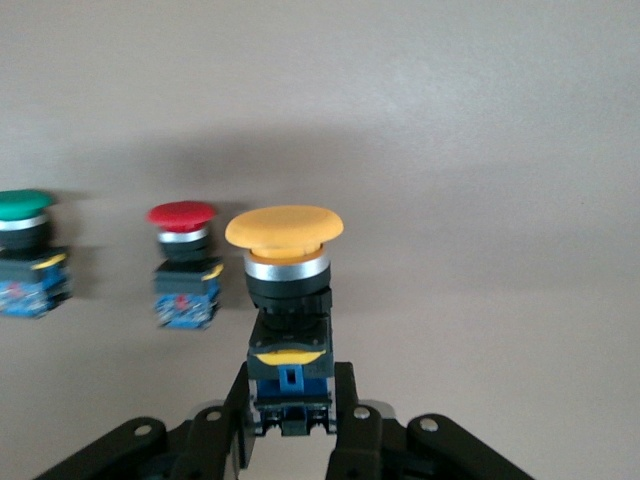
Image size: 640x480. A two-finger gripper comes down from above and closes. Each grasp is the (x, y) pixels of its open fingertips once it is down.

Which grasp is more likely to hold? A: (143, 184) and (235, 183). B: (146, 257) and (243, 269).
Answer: B

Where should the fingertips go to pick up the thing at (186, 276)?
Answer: [[151, 259], [238, 263]]

